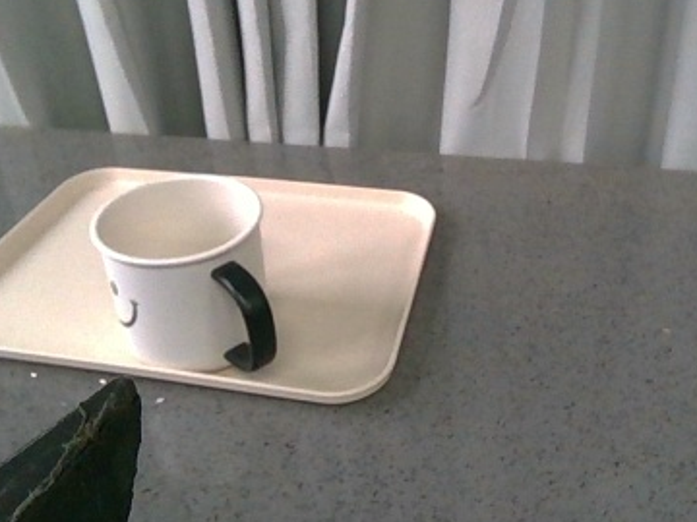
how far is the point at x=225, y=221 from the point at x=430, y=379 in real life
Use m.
0.160 m
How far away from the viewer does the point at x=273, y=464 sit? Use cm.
40.2 cm
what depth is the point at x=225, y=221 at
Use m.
0.485 m
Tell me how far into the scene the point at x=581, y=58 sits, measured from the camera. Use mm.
592 mm
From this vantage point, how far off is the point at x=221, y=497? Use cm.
38.7 cm
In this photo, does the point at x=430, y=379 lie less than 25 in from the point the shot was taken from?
Yes
